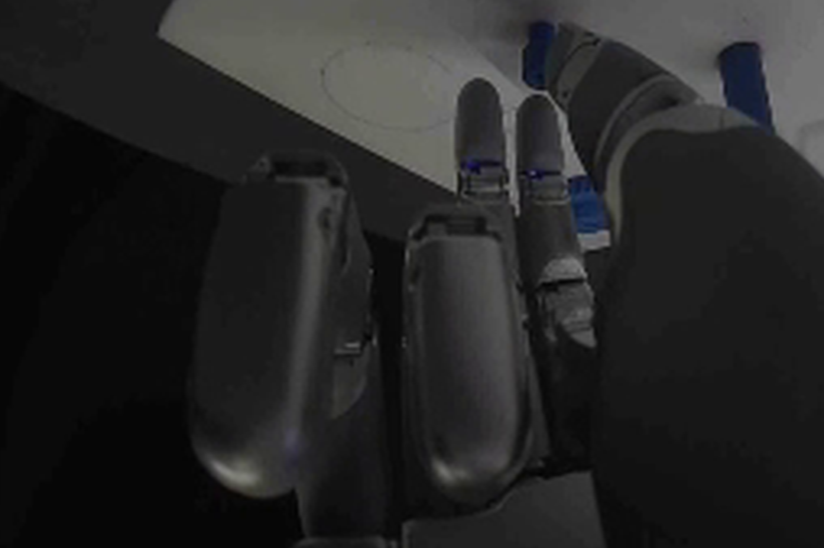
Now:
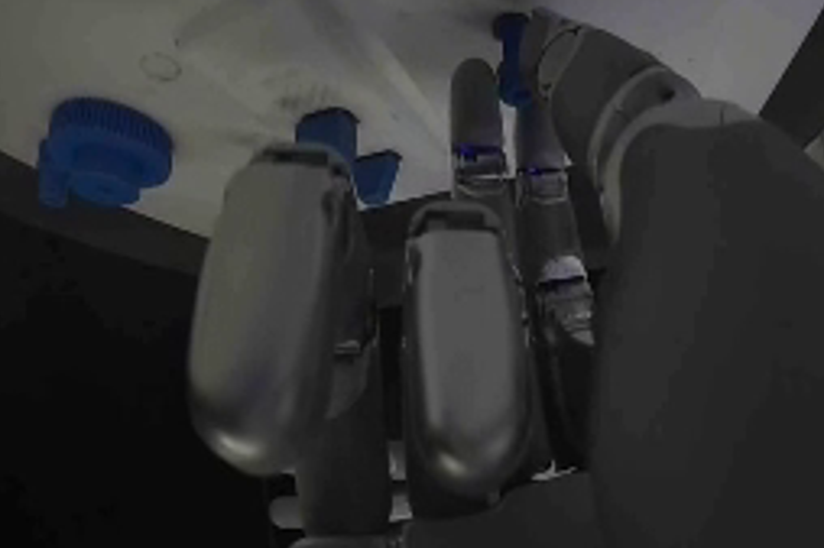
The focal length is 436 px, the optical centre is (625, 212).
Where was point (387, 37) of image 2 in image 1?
[802, 148]
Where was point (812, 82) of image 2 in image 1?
out of view
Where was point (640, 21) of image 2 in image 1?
out of view
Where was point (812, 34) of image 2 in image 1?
out of view
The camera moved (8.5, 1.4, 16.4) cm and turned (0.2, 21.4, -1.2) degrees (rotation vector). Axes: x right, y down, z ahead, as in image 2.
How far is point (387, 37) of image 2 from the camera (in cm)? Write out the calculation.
Same point in image 1: (802, 148)
Lens distortion: too large to triangulate
Depth by eye ≈ 12.2 cm
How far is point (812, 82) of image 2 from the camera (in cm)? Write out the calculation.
Same point in image 1: out of view, so can't triangulate
Depth by eye ≈ 22.8 cm
